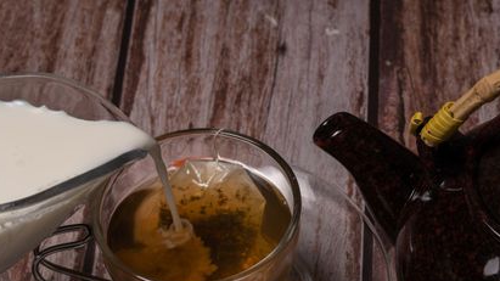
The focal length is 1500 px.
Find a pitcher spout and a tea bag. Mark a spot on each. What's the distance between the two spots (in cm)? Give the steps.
Pitcher spout: pixel (374, 166), depth ≈ 63.8 cm
Tea bag: pixel (208, 219), depth ≈ 65.6 cm
Offset in the image plane ≈ 7.5 cm
Depth offset = 65.6 - 63.8 = 1.8 cm
Total distance = sqrt(offset in the image plane^2 + depth offset^2) = sqrt(7.5^2 + 1.8^2) = 7.7 cm
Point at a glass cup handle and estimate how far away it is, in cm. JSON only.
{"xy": [72, 273], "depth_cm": 65.2}
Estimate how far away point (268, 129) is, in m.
0.760
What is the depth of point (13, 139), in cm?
63.8
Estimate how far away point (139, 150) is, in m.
0.618
